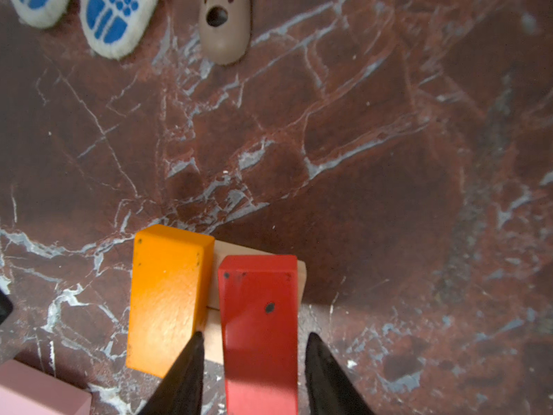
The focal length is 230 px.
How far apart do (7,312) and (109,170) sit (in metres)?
0.066

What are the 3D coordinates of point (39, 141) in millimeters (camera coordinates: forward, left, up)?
(110, 124, 33)

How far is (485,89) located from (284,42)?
0.078m

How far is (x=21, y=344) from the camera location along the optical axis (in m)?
0.133

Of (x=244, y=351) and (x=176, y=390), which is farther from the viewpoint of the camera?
(x=244, y=351)

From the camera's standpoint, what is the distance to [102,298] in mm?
123

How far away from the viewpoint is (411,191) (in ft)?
0.343

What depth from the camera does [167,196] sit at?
0.364 feet

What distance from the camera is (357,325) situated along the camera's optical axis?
11.6 cm

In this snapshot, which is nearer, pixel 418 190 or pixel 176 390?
pixel 176 390

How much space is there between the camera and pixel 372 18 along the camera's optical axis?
9.5 centimetres

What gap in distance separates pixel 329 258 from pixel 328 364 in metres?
0.043

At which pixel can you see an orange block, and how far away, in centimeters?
[166, 298], 8.7 centimeters

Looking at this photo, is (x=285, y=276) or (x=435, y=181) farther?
(x=435, y=181)

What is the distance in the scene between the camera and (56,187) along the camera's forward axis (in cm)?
11.4

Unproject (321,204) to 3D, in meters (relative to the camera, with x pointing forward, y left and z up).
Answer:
(0.107, -0.020, 0.001)

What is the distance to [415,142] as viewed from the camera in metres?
0.101

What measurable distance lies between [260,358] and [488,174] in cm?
11.1

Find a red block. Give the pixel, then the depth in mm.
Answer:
(259, 323), 85 mm
